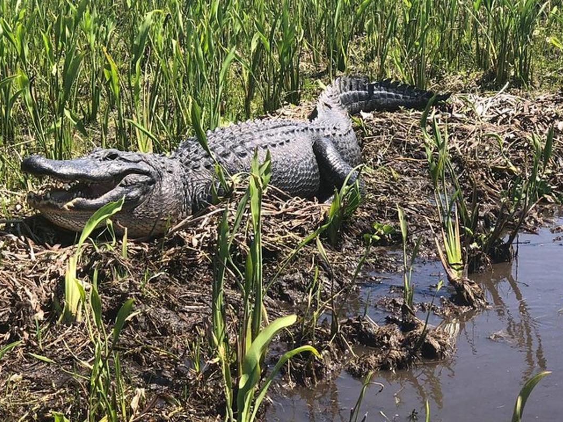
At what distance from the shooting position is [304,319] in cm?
360

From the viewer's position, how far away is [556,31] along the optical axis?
8470mm

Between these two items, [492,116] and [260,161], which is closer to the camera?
[260,161]

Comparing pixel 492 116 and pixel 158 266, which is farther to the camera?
pixel 492 116

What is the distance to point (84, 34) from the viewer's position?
20.5ft

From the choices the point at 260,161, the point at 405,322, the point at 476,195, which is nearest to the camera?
the point at 405,322

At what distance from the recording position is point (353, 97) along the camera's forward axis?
266 inches

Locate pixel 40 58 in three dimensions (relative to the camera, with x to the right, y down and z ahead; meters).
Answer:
(-1.65, -1.05, 6.07)

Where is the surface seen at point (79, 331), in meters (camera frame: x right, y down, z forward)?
(-0.84, 0.50, 3.70)

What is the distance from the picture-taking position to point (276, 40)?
6.66 metres

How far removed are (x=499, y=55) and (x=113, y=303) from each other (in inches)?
182

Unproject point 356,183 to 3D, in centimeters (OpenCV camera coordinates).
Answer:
(40, -15, 471)

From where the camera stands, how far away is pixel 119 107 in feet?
17.3

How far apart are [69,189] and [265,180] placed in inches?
66.3

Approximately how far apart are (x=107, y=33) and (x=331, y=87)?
180cm

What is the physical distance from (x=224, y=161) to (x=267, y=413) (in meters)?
2.37

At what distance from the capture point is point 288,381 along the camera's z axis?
3.45m

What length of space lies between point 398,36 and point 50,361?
5.35m

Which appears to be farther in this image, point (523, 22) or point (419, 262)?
point (523, 22)

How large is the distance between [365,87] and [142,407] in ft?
13.7

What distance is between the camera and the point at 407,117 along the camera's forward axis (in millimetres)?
6705

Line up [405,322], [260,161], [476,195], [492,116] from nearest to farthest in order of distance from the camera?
1. [405,322]
2. [476,195]
3. [260,161]
4. [492,116]

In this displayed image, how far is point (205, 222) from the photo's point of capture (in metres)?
4.57
